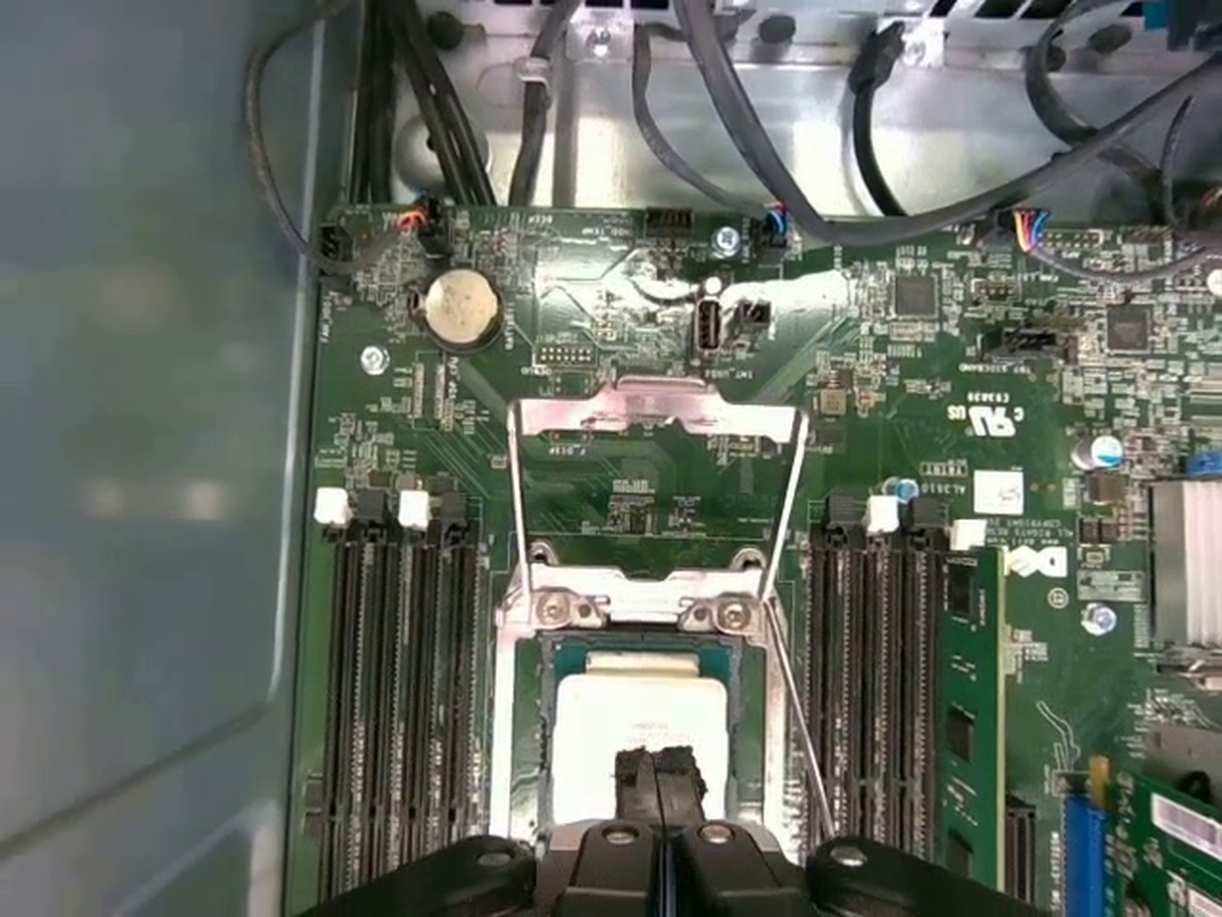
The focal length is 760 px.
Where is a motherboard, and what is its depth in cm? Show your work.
Position in the image: (652, 467)
Opposite edges: (307, 559), (1160, 561)
Size in the image = sqrt((1160 - 307)**2 + (561 - 559)**2) = 853 px
Actual size ~ 22.6 cm
Distance = focal length * actual size / size in the image = 760 * 22.6 / 853 = 20.1 cm
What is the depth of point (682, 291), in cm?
20.6
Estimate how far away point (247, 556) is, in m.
0.176
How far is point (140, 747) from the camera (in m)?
0.137
